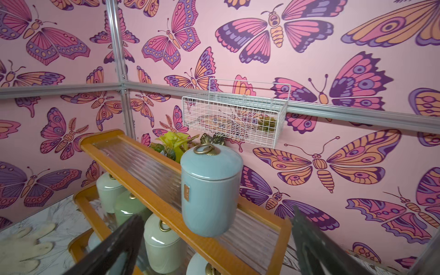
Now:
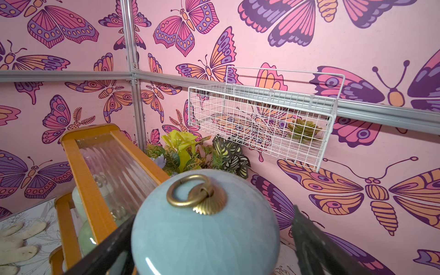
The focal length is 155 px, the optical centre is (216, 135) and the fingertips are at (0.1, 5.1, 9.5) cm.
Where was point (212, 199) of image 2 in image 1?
[213, 153]
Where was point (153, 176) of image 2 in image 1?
[165, 163]
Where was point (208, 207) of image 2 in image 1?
[212, 155]
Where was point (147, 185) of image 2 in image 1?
[162, 168]
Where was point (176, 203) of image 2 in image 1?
[199, 155]
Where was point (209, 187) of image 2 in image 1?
[211, 148]
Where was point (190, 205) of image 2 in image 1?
[205, 152]
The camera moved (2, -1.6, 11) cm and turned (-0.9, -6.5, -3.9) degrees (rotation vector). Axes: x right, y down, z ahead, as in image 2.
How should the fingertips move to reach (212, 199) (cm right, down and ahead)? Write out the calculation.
In image 1: (213, 153)
Lens distortion: small
Without the rotation = (213, 153) rotated by (0.9, 6.5, 3.9) degrees = (229, 151)
Shift in y = 151 − 199 = -48 px
Pixels from centre = 151 − 135 = 16 px
Depth = (focal length × move down − pixels from centre × move ahead) ÷ shift = (155 × (-1.6) − 16 × 11) ÷ (-48) = (-248 − 176) ÷ (-48) = -424 ÷ (-48) = 8.8 cm
Right of the camera ≈ -0.2 cm
Down from the camera ≈ 3.4 cm
From the fingertips = (right, down, depth) − fingertips = (-0.2, 3.4, 8.8) − (0.1, 5.1, 9.5) = (-0.3, -1.7, -0.7) cm
Between the fingers? maybe
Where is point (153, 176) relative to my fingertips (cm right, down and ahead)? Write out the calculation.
In image 1: (165, 163)
Lens distortion: small
Without the rotation = (165, 163) rotated by (0.9, 6.5, 3.9) degrees = (182, 157)
Shift in x = 182 − 153 = 29 px
Pixels from centre = 182 − 216 = -34 px
Depth = (focal length × move right − pixels from centre × move ahead) ÷ shift = (155 × 2 − (-34) × 11) ÷ 29 = (310 − (-374)) ÷ 29 = 684 ÷ 29 = 23.6 cm
Right of the camera ≈ -9.5 cm
Down from the camera ≈ 5.9 cm
From the fingertips = (right, down, depth) − fingertips = (-9.5, 5.9, 23.6) − (0.1, 5.1, 9.5) = (-9.6, 0.8, 14.1) cm
Between the fingers? no
